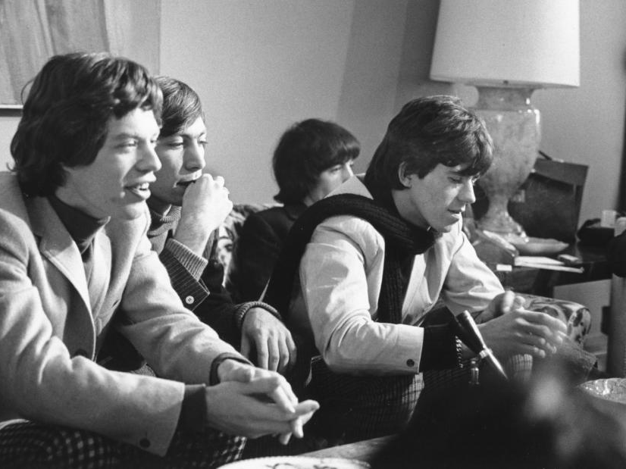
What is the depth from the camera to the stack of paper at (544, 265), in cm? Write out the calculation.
Edge pixels: (514, 261), (582, 267)
Physical size across the view ≈ 23.4 cm
Size in the image = sqrt((582 - 514)^2 + (267 - 261)^2) = 68 px
Focal length ≈ 900 px
Distance from the camera = focal length * physical size / size in the image = 900 * 23.4 / 68 = 309.7 cm
